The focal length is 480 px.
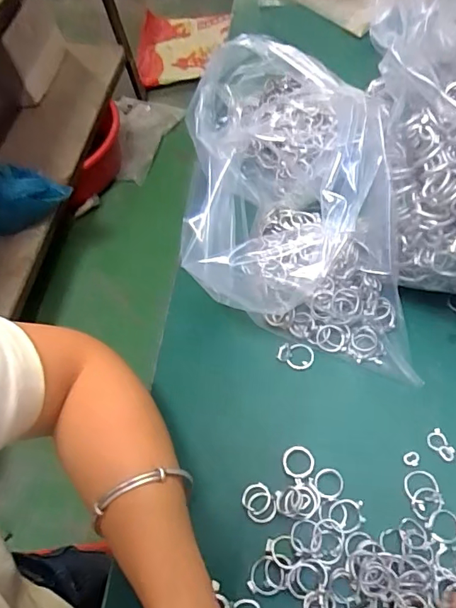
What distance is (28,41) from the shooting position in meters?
1.370

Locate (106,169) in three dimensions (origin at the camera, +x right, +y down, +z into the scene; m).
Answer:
(-0.346, -0.383, 1.435)

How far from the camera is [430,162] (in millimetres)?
319

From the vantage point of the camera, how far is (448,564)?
286mm

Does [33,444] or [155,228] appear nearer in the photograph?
[33,444]

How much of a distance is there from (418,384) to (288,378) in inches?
3.93

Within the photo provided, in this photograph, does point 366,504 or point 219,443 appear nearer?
point 366,504

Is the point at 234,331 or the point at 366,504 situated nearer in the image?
the point at 366,504

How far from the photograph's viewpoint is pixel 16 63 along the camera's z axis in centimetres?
137.1

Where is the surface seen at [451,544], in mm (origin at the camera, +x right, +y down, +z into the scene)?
(144, 156, 292)

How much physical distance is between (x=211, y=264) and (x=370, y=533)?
21.1 centimetres

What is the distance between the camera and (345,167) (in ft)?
1.031

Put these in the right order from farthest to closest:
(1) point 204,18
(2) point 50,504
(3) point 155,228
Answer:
(1) point 204,18
(3) point 155,228
(2) point 50,504

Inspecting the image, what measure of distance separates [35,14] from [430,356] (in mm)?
1485

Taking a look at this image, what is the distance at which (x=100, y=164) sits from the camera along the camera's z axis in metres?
1.429

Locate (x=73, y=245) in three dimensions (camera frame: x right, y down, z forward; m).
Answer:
(-0.428, -0.160, 1.388)

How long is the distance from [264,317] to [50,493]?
88.6 centimetres

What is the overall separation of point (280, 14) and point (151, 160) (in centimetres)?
98.1

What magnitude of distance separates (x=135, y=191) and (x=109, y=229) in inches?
6.84

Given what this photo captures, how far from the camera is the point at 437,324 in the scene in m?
0.379

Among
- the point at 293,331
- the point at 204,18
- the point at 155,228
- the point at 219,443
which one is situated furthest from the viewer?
the point at 204,18

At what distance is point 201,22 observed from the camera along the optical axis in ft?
6.170

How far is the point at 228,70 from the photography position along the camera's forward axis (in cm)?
45.2
